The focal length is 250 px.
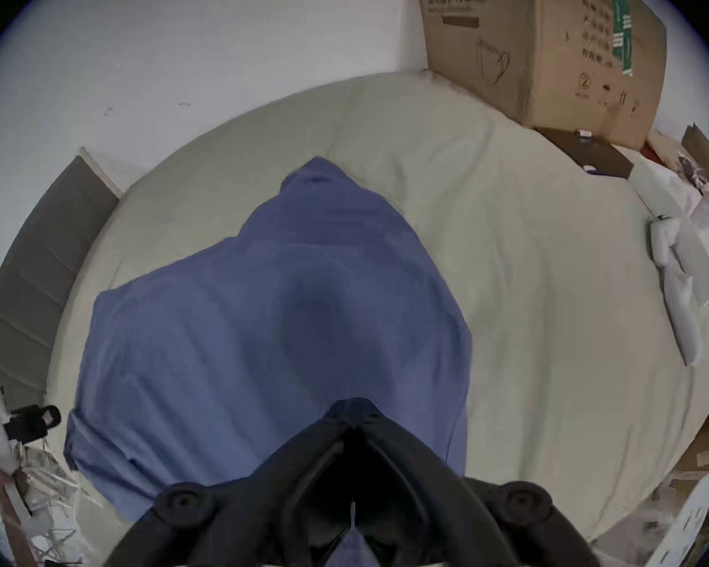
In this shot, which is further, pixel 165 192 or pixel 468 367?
pixel 165 192

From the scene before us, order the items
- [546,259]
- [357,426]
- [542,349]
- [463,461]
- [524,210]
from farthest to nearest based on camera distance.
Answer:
[524,210] → [546,259] → [542,349] → [463,461] → [357,426]

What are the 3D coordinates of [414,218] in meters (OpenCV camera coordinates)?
(0.067, -0.073, 0.264)

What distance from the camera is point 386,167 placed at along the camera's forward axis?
1.069ft

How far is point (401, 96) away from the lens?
49.0cm

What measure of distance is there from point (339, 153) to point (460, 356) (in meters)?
0.351

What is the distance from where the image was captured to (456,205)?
0.867ft

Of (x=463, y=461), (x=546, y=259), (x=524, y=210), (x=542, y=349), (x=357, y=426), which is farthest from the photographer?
(x=524, y=210)

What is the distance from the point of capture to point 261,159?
43.1 centimetres

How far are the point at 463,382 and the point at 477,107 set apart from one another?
1.872 feet

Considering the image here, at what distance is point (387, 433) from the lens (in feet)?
0.239

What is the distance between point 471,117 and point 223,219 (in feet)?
1.643

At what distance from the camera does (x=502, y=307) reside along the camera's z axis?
194mm

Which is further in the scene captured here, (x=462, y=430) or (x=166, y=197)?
(x=166, y=197)

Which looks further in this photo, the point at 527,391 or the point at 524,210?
the point at 524,210

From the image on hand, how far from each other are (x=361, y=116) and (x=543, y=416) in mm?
568

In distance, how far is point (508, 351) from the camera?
0.174m

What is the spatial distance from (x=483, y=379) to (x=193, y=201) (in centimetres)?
56.2

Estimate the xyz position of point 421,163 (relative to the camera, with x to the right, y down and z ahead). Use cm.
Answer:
(9.6, -17.2, 31.7)

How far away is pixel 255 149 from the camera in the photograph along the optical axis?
1.551 feet

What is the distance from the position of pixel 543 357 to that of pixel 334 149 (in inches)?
16.24

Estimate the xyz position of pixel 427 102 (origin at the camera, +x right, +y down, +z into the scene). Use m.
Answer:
(0.166, -0.413, 0.448)

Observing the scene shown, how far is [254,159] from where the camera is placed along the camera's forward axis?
44.0cm
